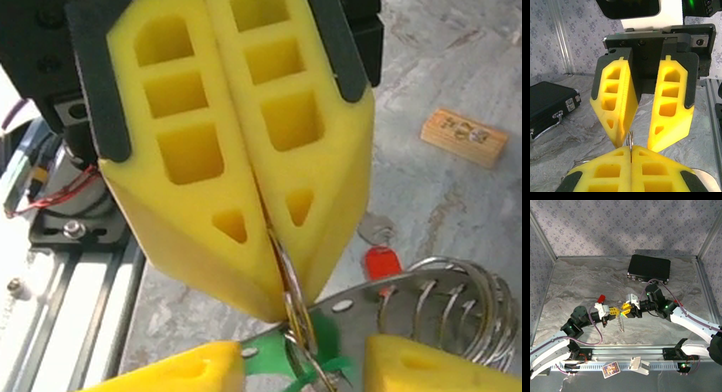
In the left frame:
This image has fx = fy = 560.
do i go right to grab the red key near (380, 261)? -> yes
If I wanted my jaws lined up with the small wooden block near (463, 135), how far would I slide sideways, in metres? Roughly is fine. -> Just about 0.13 meters right.
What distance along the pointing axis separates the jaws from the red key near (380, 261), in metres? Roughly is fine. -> 0.23 meters in the pointing direction.
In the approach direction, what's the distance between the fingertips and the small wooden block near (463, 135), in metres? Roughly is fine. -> It's 0.32 meters.
